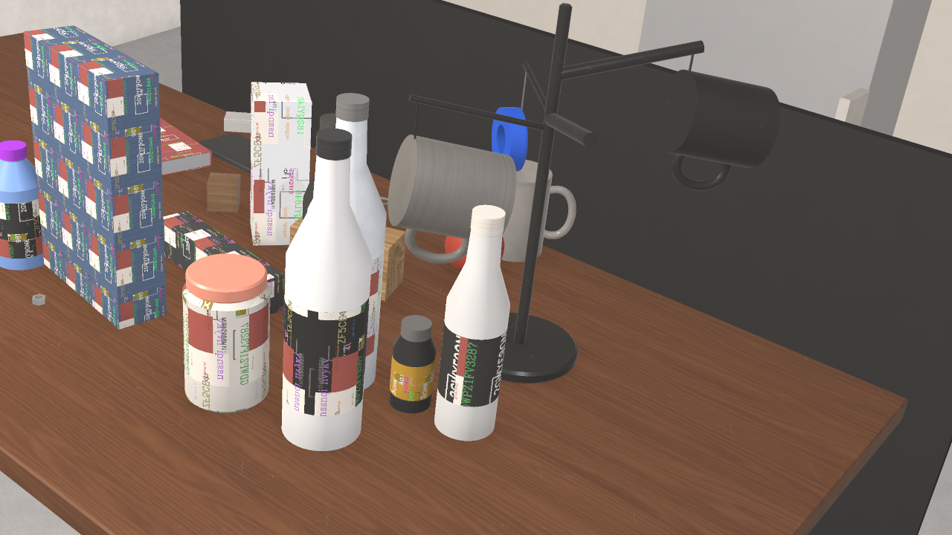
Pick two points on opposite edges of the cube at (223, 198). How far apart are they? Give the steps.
Actual size ≈ 5.1 cm
Endpoints: (223, 173), (223, 212)
Apparent size = 212 - 173 = 39 px
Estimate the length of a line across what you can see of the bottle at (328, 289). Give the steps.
Actual size ≈ 7.3 cm
Endpoints: (285, 288), (369, 291)
Apparent size = √((369 - 285)² + (291 - 288)²) = 84 px
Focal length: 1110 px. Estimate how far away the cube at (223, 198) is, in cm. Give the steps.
Depth = focal length × actual size / apparent size = 1110 × 5.1 / 39 = 145.2 cm
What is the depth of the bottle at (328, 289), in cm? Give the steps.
Depth = focal length × actual size / apparent size = 1110 × 7.3 / 84 = 96.5 cm
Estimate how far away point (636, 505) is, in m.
1.015
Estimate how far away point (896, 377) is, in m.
1.595
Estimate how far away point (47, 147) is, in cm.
120.3
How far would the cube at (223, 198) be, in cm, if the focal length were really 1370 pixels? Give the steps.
Depth = focal length × actual size / apparent size = 1370 × 5.1 / 39 = 179.2 cm
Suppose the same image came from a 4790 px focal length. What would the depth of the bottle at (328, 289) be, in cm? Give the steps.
Depth = focal length × actual size / apparent size = 4790 × 7.3 / 84 = 416.3 cm
